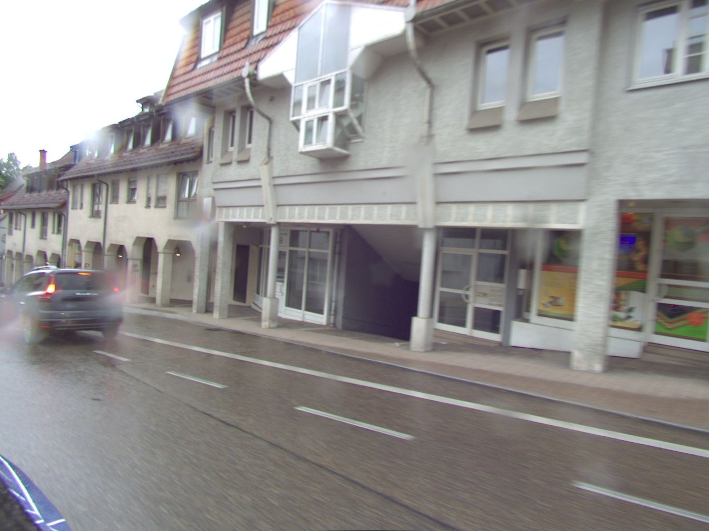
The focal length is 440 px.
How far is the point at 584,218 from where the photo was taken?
7.33 m

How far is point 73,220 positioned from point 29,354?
2452 cm

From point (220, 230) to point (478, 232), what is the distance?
29.2 ft

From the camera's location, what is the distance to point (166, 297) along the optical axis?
67.4ft

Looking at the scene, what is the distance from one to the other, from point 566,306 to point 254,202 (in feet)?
30.3

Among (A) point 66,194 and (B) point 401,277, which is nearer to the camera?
(B) point 401,277

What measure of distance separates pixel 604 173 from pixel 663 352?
356 centimetres

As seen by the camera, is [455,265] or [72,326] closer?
[72,326]

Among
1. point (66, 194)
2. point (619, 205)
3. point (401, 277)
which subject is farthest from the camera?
point (66, 194)

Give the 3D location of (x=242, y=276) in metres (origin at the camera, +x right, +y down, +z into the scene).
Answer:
(-5.29, 0.53, 21.16)

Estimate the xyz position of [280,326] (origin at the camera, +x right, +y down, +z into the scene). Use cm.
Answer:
(-219, 178, 1324)

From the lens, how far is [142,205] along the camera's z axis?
2201 cm

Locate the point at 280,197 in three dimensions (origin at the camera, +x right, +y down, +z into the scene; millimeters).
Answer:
(-2134, -1913, 12858)

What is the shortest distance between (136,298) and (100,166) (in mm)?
20147

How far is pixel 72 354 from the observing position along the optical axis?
8.56 m

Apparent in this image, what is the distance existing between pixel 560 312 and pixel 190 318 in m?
12.3

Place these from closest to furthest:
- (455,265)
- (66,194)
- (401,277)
(455,265) < (401,277) < (66,194)

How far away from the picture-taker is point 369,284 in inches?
582

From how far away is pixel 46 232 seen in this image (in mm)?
33854

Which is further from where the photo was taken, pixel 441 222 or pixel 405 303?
pixel 405 303

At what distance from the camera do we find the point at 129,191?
919 inches

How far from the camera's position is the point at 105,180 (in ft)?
83.4

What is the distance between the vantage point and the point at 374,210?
10555mm
